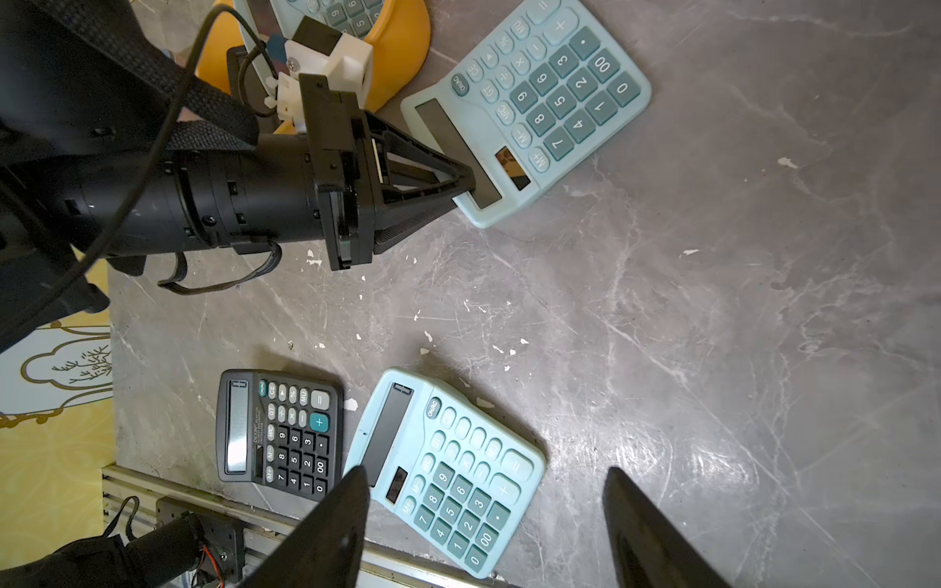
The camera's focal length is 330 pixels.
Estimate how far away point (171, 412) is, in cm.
50.0
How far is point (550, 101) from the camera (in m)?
0.243
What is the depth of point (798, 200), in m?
0.199
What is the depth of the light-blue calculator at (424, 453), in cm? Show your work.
Actual span ≈ 15.1 cm
Edges: (364, 410), (519, 522)
Apparent span = sqrt((519 - 364)^2 + (522 - 410)^2) = 191 px
Depth = focal length * actual span / apparent span = 330 * 15.1 / 191 = 26.1 cm
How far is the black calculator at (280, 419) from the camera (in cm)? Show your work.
Actual span ≈ 12.1 cm
Edges: (273, 487), (286, 373)
Apparent span = sqrt((286 - 273)^2 + (487 - 373)^2) = 115 px
Depth = focal length * actual span / apparent span = 330 * 12.1 / 115 = 34.7 cm
